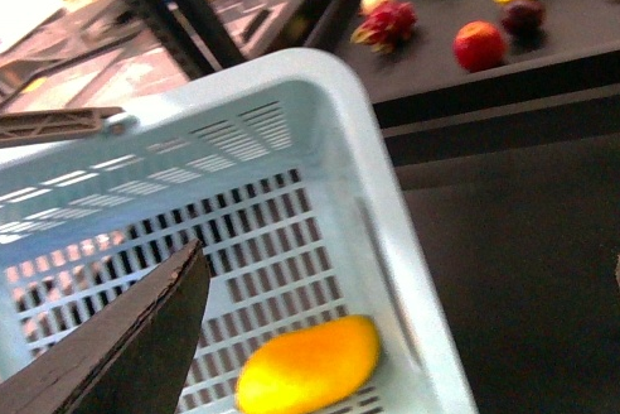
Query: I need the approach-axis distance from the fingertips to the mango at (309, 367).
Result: 170 mm
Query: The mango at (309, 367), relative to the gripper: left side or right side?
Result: left
